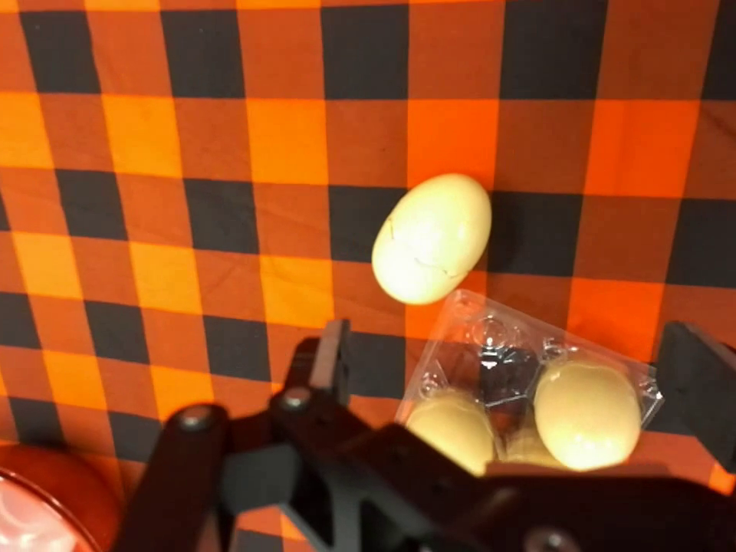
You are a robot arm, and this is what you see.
Q: Not the pixel distance, the real one: how far is point (451, 369) from the pale brown egg at (431, 239), in mm?
A: 94
Q: How far away does point (689, 321) sit from the point where this was shot, in mm?
A: 257
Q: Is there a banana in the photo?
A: No, there isn't.
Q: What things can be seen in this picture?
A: Eggs, a clear plastic carton, a checked cloth, part of a red round object and a black gripper.
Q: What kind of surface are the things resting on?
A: An orange and black checked cloth.
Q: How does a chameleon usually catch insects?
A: It shoots out its long, sticky tongue to grab them.
Q: Which of the two, the pale brown egg at (431, 239) or point (234, 23), is further from the camera?
A: point (234, 23)
Q: Distance from camera: which is greater, point (667, 82) or point (451, 369)?
A: point (451, 369)
